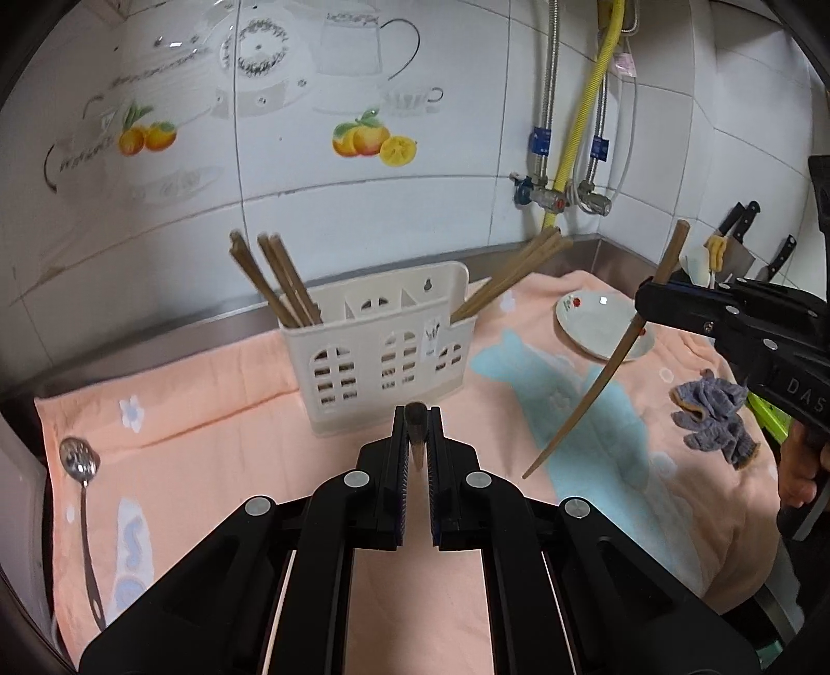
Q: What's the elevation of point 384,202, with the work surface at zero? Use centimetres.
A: 19.3
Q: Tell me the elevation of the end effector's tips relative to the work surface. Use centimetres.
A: 17.8
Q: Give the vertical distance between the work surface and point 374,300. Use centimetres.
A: 11.4
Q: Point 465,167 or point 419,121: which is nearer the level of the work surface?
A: point 465,167
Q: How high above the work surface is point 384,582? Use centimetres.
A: 0.0
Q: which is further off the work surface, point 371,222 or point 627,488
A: point 371,222
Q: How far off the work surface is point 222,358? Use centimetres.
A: 7.1
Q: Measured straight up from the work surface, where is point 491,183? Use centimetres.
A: 21.3
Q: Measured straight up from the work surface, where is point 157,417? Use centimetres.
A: 2.9
